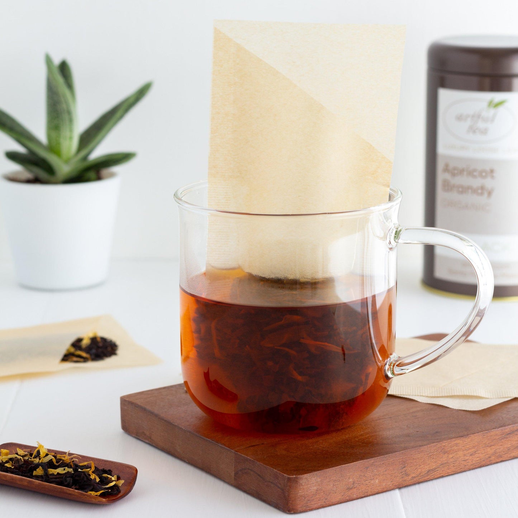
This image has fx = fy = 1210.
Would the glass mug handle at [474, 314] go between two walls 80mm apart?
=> yes
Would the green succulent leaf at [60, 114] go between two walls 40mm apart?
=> yes
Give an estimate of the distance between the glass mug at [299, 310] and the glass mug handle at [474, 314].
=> approximately 7.0cm
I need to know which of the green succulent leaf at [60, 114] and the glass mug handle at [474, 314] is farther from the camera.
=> the green succulent leaf
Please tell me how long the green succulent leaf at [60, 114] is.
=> approximately 6.6cm
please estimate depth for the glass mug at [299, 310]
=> approximately 44.1cm
